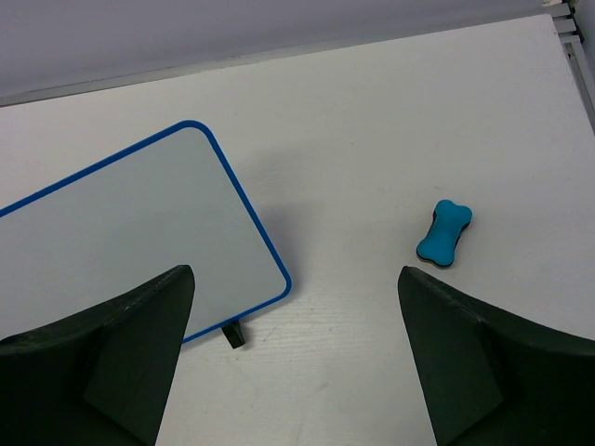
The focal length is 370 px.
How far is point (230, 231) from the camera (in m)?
0.360
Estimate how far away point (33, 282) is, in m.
0.367
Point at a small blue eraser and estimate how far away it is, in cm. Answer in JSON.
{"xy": [443, 234], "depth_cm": 39.0}
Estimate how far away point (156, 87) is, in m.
0.591
